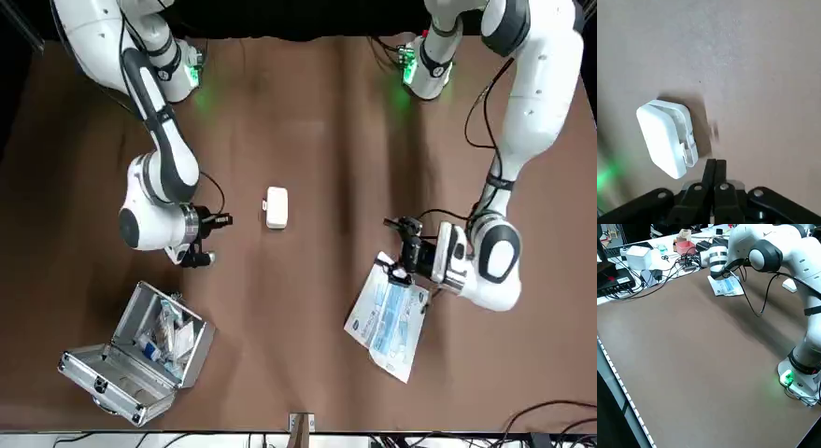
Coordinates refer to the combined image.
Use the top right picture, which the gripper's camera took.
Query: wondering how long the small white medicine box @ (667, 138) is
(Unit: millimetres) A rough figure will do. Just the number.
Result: 118
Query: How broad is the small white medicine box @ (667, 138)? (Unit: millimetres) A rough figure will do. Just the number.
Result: 77
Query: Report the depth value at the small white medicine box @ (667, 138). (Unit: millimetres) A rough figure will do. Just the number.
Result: 273
